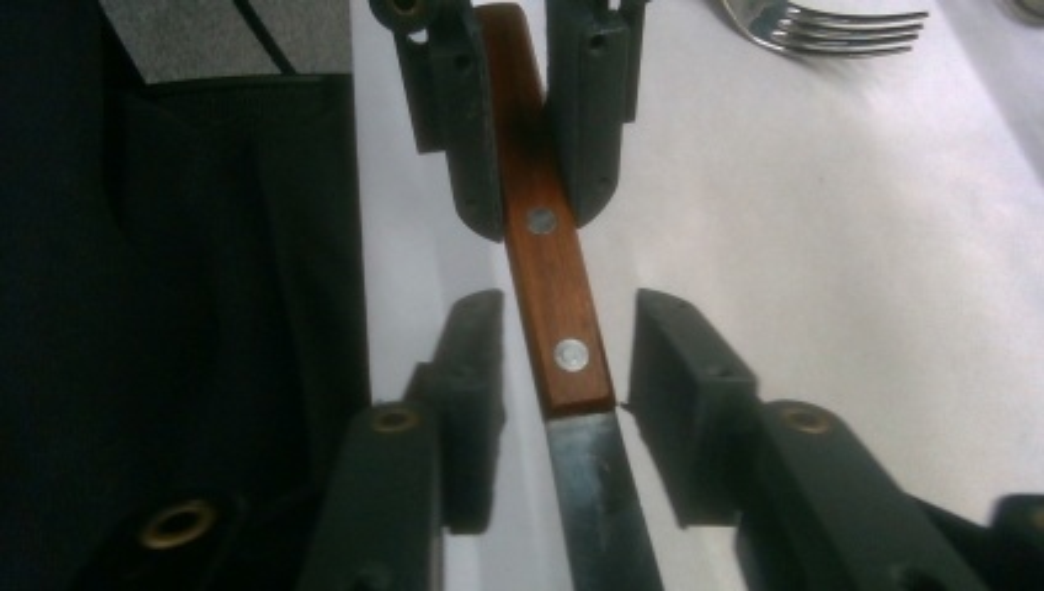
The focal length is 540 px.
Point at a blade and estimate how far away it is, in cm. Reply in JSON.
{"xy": [604, 506], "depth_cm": 8.8}
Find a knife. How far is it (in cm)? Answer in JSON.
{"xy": [560, 323], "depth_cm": 9.7}
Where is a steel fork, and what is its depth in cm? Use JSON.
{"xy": [823, 28], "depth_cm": 18.8}
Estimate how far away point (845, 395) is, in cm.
14.8
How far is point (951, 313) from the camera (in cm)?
15.7
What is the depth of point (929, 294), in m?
0.158
